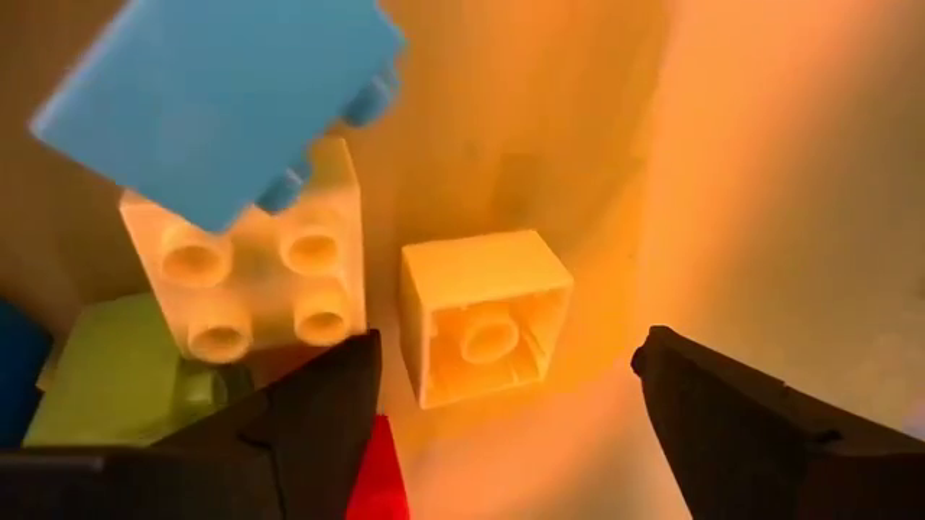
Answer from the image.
Straight-line range from the fingertips to the small yellow brick at column 484, row 318: 1.5 cm.
With respect to the gripper tips, the lateral displacement of the cream brick at column 247, row 275 is 4.4 cm to the left.
Relative to the jaws, the side-to-side position of the blue brick at column 217, row 100 is 3.5 cm to the left.
In the gripper's frame, the cream brick at column 247, row 275's up/down displacement from the approach line is 2.9 cm up.
